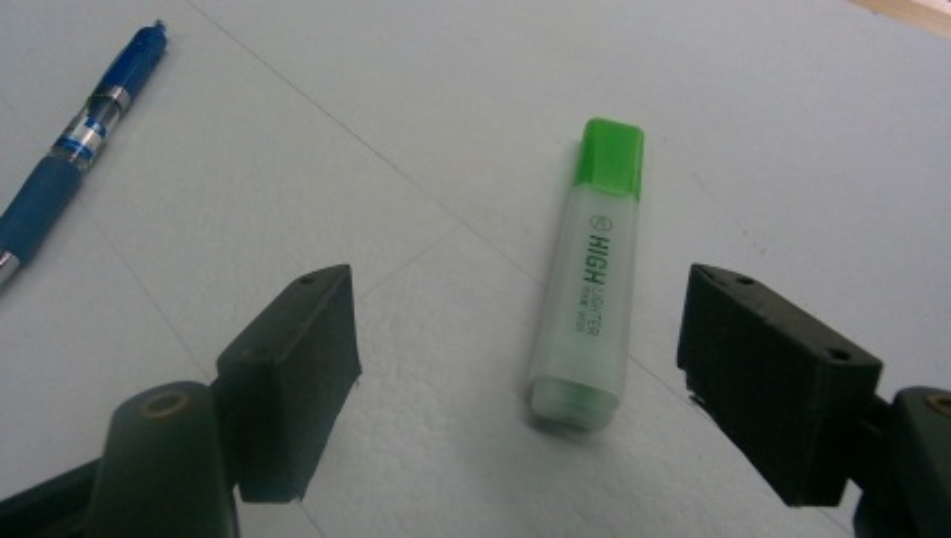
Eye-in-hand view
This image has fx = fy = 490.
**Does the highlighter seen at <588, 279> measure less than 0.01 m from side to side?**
no

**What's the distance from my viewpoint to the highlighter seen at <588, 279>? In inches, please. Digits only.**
6

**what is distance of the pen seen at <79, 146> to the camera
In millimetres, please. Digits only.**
171

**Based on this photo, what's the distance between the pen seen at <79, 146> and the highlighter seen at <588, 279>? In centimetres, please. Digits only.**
18

